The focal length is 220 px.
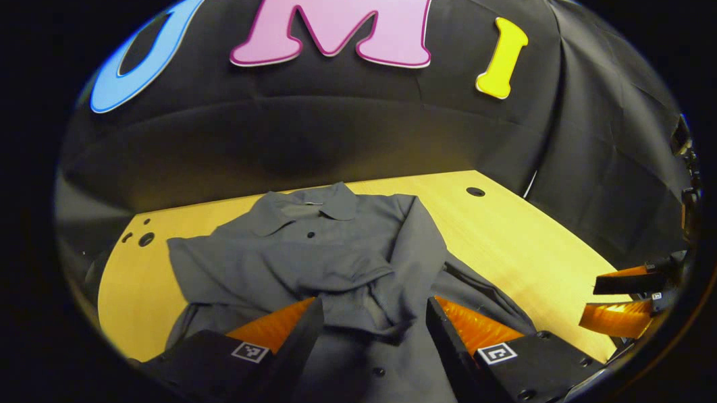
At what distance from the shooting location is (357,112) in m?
0.40

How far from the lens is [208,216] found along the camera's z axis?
1.334 ft

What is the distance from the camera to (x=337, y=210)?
0.42 meters

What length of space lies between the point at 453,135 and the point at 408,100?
17.2cm

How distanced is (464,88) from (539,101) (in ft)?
1.14

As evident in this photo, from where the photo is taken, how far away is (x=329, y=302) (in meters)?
0.21

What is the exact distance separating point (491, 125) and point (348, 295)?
23.45 inches

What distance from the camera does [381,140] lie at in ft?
1.51

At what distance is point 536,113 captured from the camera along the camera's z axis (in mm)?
466

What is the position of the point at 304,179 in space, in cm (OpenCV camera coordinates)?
(-12.5, -5.7, 48.4)

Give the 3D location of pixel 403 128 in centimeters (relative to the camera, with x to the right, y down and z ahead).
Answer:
(9.8, -18.6, 45.1)

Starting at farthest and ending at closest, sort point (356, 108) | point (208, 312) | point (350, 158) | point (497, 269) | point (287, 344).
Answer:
point (350, 158) → point (356, 108) → point (497, 269) → point (208, 312) → point (287, 344)

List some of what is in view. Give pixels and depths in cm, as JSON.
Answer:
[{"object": "pale wooden tabletop", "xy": [518, 242], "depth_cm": 33.6}]

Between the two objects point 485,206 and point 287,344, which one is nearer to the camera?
point 287,344

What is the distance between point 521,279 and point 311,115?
0.50m

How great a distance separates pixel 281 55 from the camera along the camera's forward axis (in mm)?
261

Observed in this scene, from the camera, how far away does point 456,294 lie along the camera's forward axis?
23.1cm

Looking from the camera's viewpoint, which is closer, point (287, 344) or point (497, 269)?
point (287, 344)
